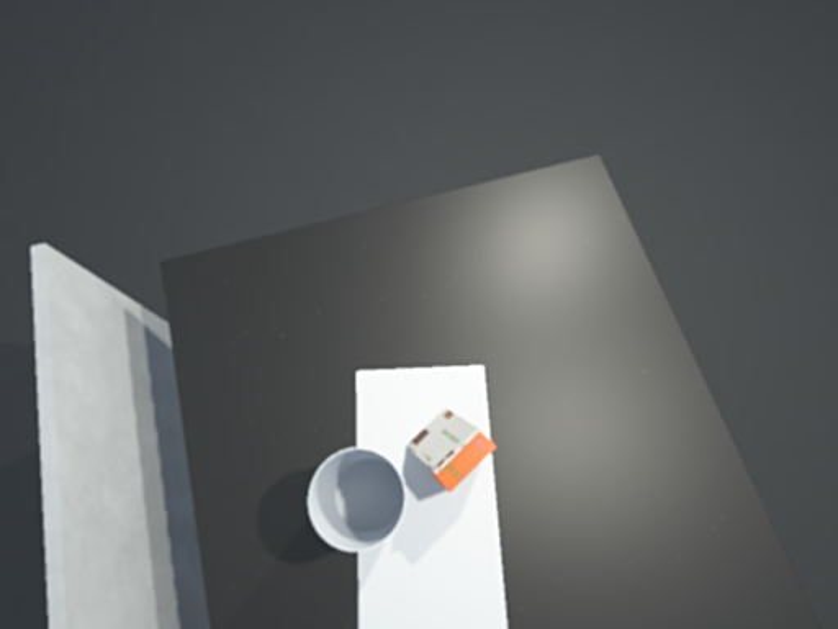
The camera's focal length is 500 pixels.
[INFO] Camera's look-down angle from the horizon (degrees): 72 degrees
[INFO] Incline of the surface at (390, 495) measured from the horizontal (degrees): 0 degrees
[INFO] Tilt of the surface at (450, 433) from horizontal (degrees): 60 degrees
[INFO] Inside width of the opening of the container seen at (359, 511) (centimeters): 11.1 cm
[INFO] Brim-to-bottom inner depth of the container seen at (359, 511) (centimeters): 17.5 cm
